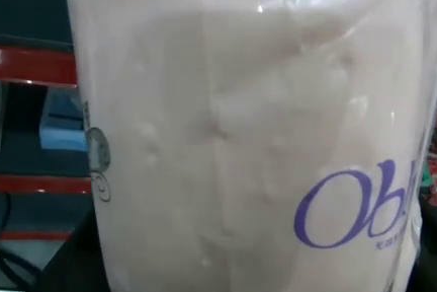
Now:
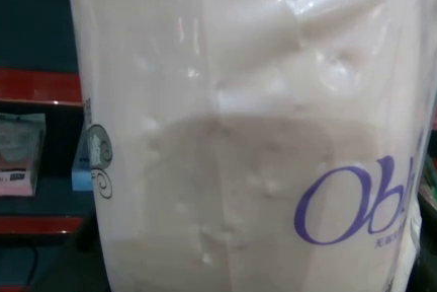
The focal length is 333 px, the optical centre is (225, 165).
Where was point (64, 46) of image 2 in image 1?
[11, 11]
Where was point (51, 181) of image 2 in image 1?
[17, 137]
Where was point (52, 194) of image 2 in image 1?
[19, 151]
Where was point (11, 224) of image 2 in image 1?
out of view
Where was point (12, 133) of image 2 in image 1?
out of view
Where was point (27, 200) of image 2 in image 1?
out of view
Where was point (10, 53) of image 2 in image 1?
out of view
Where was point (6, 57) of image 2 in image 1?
out of view
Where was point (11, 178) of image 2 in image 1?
out of view
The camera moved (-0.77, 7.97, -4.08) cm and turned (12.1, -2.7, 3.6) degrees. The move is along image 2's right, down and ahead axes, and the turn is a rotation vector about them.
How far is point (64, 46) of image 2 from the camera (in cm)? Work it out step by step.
Match in image 1: (11, 11)
Lens distortion: small
Without the rotation = (11, 11) rotated by (-12.1, 2.7, -3.6) degrees = (39, 104)
Disparity in y = 104 - 46 = 58 px
Pixels from centre = 104 - 165 = -61 px
Depth = (focal length × move down - pixels from centre × move ahead) / disparity = (333 × 7.97 - (-61) × (-4.08)) / 58 = (2654.01 - 248.88) / 58 = 2405.13 / 58 = 41.5 cm
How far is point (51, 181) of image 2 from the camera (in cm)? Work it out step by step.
Match in image 1: (17, 137)
Lens distortion: small
Without the rotation = (17, 137) rotated by (-12.1, 2.7, -3.6) degrees = (37, 220)
Disparity in y = 220 - 181 = 39 px
Pixels from centre = 220 - 165 = 55 px
Depth = (focal length × move down - pixels from centre × move ahead) / disparity = (333 × 7.97 - 55 × (-4.08)) / 39 = (2654.01 - (-224.4)) / 39 = 2878.41 / 39 = 73.8 cm
